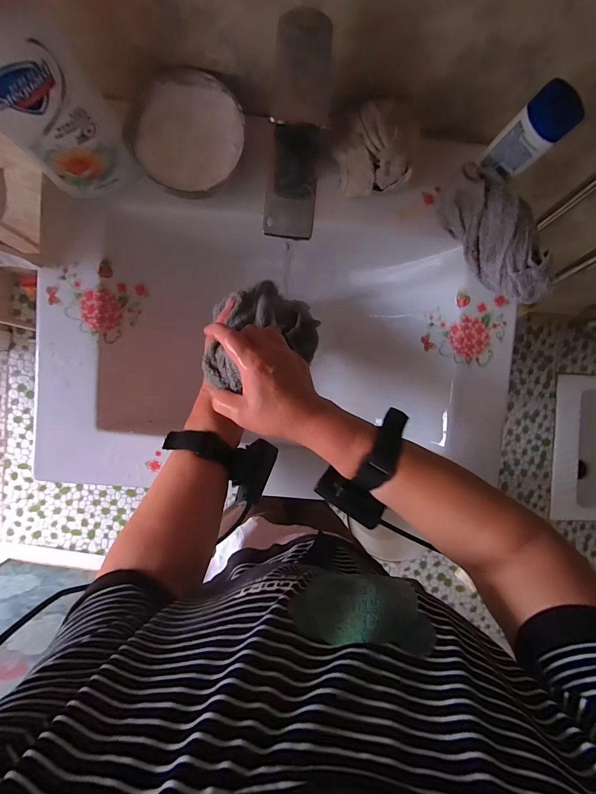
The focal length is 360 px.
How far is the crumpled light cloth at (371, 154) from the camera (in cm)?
39.7
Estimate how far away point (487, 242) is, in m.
0.386
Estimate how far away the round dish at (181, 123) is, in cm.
38.8
